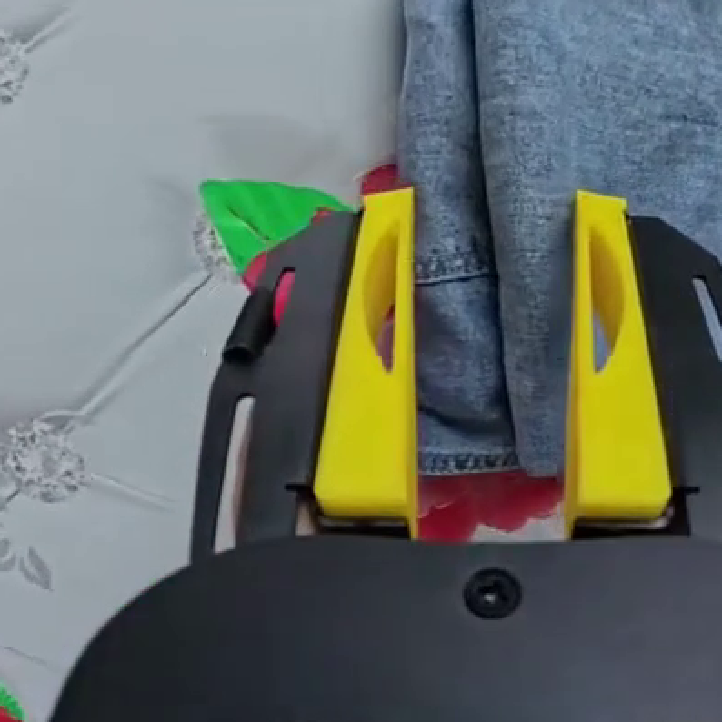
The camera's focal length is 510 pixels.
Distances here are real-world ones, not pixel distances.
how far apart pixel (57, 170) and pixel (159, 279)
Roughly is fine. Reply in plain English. The distance is about 2 inches.
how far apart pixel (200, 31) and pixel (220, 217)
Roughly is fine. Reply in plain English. The distance is about 3 inches.
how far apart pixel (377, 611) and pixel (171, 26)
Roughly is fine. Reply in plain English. The distance is about 8 inches.
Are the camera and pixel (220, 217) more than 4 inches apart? yes
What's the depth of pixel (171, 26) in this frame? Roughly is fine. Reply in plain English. 7 inches from the camera.
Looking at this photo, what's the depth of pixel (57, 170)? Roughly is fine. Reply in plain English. About 7 inches from the camera.
